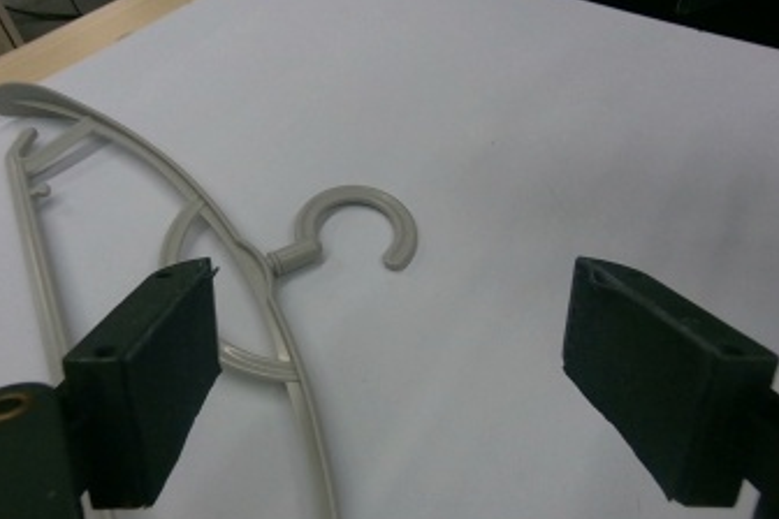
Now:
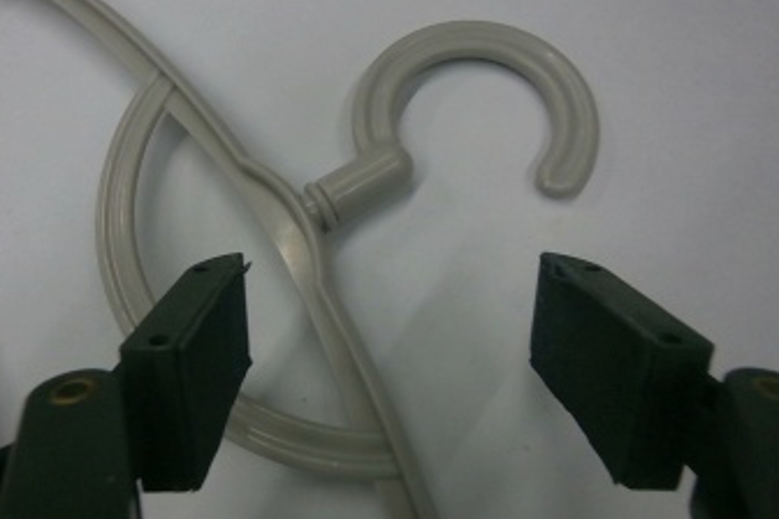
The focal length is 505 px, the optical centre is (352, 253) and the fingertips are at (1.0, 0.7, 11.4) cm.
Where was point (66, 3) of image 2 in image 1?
[149, 157]
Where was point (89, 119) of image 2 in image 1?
[155, 216]
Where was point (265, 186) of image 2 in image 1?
[247, 252]
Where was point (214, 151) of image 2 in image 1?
[222, 234]
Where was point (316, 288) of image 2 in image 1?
[268, 299]
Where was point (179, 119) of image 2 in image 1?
[206, 218]
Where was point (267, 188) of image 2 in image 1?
[248, 253]
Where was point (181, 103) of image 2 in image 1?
[208, 210]
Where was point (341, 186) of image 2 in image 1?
[286, 254]
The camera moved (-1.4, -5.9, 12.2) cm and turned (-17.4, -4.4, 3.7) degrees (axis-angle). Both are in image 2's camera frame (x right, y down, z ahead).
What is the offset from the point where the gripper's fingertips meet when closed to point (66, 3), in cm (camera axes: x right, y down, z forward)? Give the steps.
Same point in image 1: (149, 157)
Lens distortion: small
Corrected for the turn = (149, 157) rotated by (17.4, 4.4, -3.7) degrees = (163, 2)
Disparity in x = 163 - 66 = 97 px
Pixels from centre = 163 - 352 = -189 px
Depth = (focal length × move right - pixels from centre × move ahead) / disparity = (505 × (-1.4) - (-189) × 12.2) / 97 = (-707 - (-2305.8)) / 97 = 1598.8 / 97 = 16.5 cm
Right of the camera ≈ -9.5 cm
Down from the camera ≈ -8.3 cm
From the fingertips = (right, down, depth) - fingertips = (-9.5, -8.3, 16.5) - (1.0, 0.7, 11.4) = (-10.5, -9.0, 5.1) cm
Between the fingers? no
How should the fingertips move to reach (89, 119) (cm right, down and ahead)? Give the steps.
Same point in image 1: (155, 216)
Lens distortion: small
Corrected for the turn = (155, 216) rotated by (17.4, 4.4, -3.7) degrees = (180, 69)
Disparity in x = 180 - 89 = 91 px
Pixels from centre = 180 - 352 = -172 px
Depth = (focal length × move right - pixels from centre × move ahead) / disparity = (505 × (-1.4) - (-172) × 12.2) / 91 = (-707 - (-2098.4)) / 91 = 1391.4 / 91 = 15.3 cm
Right of the camera = (x - centre x) × depth / focal length = (89 - 352) × 15.3 / 505 = -8.0 cm
Down from the camera = (y - centre y) × depth / focal length = (119 - 253) × 15.3 / 505 = -4.1 cm
From the fingertips = (right, down, depth) - fingertips = (-8.0, -4.1, 15.3) - (1.0, 0.7, 11.4) = (-9.0, -4.8, 3.9) cm
Between the fingers? no
